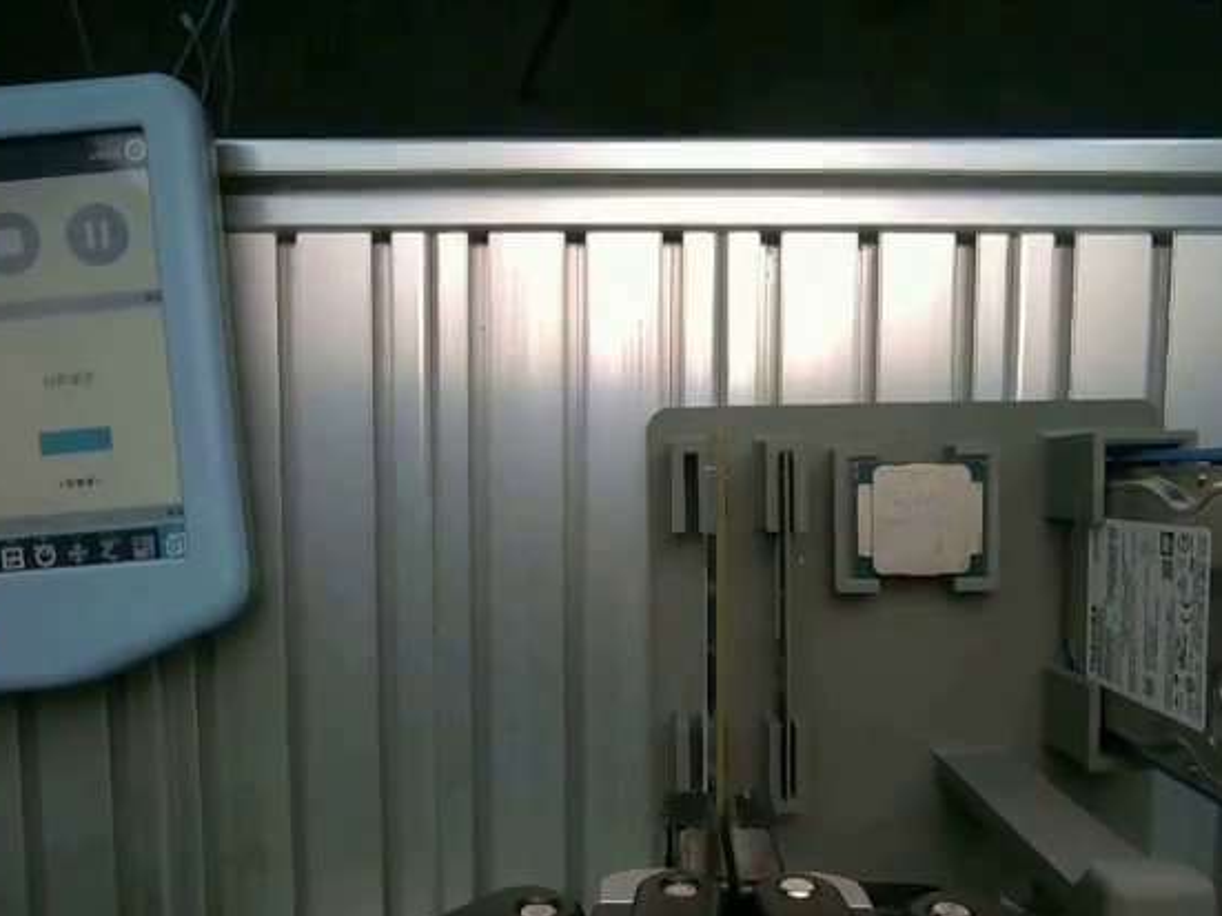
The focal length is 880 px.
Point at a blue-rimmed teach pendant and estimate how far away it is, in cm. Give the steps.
Location: (69, 375)
Opposite edges: (94, 80), (94, 677)
Apparent size = 677 - 80 = 597 px
Physical size: about 22.6 cm
Distance = focal length * physical size / apparent size = 880 * 22.6 / 597 = 33.3 cm
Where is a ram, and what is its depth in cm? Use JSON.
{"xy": [717, 646], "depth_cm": 35.7}
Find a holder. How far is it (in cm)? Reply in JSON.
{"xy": [914, 710], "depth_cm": 35.9}
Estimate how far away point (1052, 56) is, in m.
1.131
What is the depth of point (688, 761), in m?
0.351
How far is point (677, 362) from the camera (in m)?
0.361
